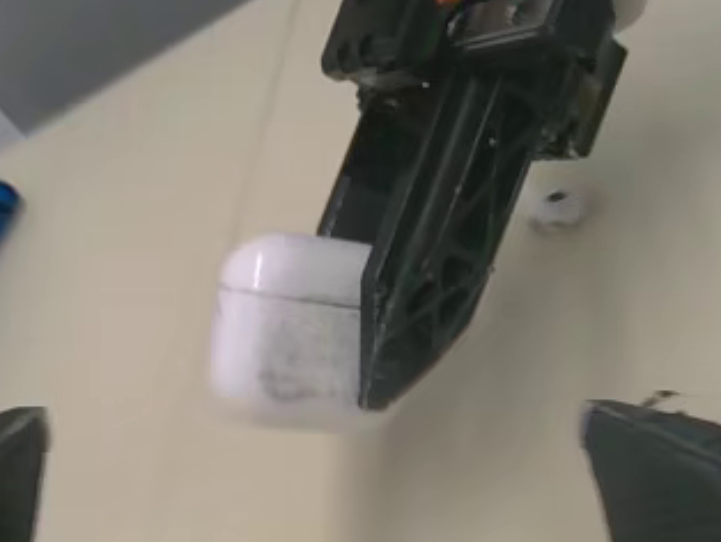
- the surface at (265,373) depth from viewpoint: 18 cm.
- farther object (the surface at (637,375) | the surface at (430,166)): The surface at (637,375).
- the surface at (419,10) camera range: 20 cm.
